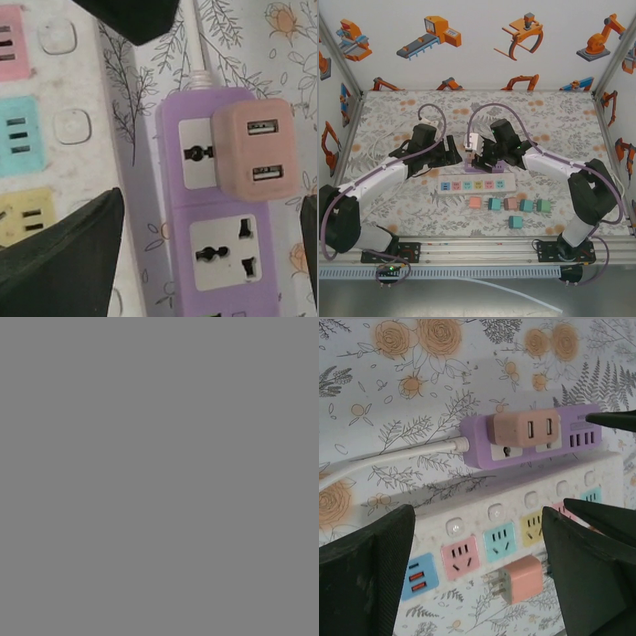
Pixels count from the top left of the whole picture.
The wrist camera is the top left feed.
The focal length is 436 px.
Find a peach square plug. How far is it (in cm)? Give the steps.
Pixel: (257, 149)
Edge pixels: (249, 99), (260, 201)
Apparent size = sqrt((260 - 249)^2 + (201 - 99)^2) = 103 px
Actual size ≈ 4.0 cm
Depth = focal length * actual size / apparent size = 436 * 4.0 / 103 = 16.9 cm
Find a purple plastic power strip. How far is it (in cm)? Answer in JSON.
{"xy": [216, 302], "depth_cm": 21.2}
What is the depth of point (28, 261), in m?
0.09
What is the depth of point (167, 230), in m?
0.24
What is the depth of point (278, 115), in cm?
17.1
